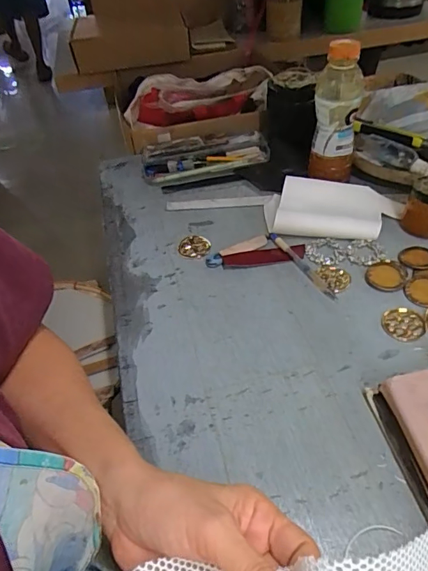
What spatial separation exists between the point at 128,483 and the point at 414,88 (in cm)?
76.0

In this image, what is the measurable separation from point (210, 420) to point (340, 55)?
475 millimetres

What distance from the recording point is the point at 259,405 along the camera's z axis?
17.42 inches

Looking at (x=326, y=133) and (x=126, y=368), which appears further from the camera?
(x=326, y=133)

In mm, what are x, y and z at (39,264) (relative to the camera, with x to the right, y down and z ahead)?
(-156, -19, 393)

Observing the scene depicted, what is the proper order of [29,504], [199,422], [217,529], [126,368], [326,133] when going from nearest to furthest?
[217,529], [29,504], [199,422], [126,368], [326,133]

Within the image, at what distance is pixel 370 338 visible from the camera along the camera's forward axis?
486 millimetres

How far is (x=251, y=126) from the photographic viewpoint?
83.0 cm

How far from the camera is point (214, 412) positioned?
44.1cm

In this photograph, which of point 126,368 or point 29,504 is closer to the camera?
point 29,504

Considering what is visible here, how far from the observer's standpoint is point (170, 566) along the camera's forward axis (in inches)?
9.65

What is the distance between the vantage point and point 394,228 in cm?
61.1

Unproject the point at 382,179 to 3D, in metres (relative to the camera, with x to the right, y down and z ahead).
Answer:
(0.254, -0.160, 0.658)

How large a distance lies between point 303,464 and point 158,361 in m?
0.188

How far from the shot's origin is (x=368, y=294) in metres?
0.532

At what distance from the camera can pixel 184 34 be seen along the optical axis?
3.311 ft

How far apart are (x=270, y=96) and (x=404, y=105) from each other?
219mm

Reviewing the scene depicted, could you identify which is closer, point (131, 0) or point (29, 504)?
point (29, 504)

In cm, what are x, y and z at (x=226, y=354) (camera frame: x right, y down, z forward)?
(1.4, 7.7, 49.2)

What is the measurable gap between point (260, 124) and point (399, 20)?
0.647 meters

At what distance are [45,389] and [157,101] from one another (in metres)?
0.682

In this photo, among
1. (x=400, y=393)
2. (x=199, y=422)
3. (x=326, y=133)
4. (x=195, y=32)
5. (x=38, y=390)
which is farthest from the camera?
(x=195, y=32)

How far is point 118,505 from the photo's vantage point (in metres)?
0.270
